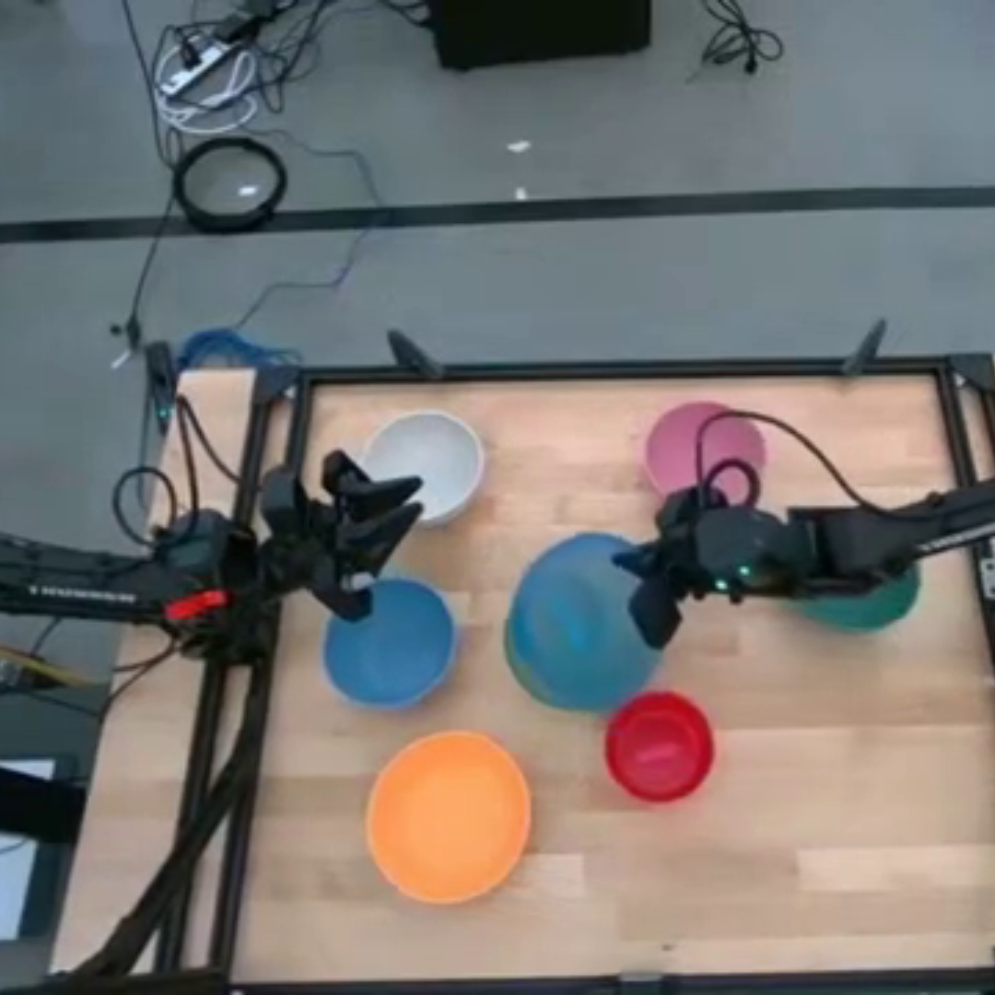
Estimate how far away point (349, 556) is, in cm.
79.2
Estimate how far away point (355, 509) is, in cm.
85.9
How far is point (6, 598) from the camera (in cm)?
83.2
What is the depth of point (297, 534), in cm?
80.0
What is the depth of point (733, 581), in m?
0.833
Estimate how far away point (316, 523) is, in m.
0.820
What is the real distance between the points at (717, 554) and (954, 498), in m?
0.202
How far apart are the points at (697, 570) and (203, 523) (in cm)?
45.1
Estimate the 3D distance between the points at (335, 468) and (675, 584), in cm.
35.1
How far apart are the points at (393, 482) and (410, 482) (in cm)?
1.7
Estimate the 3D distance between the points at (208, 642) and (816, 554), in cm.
62.0
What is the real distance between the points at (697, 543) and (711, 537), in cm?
6.4
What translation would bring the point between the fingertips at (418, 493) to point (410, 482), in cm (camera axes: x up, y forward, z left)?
1.1, 1.1, 1.0
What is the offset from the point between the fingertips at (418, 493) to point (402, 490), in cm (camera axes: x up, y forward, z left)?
0.3, 1.8, 2.0
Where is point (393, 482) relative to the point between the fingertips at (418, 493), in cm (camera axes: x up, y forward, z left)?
1.1, 1.4, 2.7
